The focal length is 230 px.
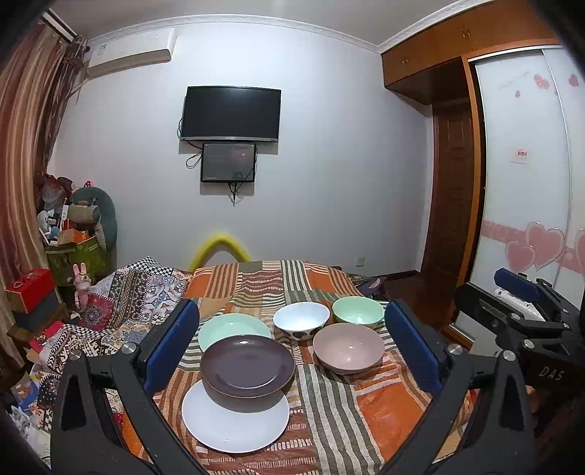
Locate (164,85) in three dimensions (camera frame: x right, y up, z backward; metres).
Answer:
(-1.052, 1.229, -1.292)

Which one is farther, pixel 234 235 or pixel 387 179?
pixel 387 179

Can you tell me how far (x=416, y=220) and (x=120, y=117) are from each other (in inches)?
122.63

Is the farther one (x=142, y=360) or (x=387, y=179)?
(x=387, y=179)

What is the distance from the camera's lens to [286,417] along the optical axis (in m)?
0.302

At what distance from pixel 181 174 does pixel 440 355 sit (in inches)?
71.07

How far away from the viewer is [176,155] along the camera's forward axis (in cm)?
148.1

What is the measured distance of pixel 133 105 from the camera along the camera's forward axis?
1.251 meters

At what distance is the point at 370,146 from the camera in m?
1.919

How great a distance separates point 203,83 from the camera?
139.0cm

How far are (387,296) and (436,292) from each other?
766mm

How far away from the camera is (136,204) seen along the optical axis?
1459mm

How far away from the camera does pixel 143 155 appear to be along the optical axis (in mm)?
1394

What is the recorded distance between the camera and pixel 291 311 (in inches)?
23.86

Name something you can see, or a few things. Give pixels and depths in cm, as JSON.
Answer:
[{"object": "patchwork-covered bench", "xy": [329, 413], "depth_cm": 31.9}, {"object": "dark purple plate", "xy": [248, 365], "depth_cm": 41.8}, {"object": "white plate", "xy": [234, 424], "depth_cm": 28.7}, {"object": "pale green plate", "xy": [234, 327], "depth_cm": 57.1}]

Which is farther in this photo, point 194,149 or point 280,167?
point 280,167

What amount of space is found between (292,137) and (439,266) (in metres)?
1.983

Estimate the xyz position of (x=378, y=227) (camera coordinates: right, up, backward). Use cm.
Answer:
(84.9, 9.3, -214.0)
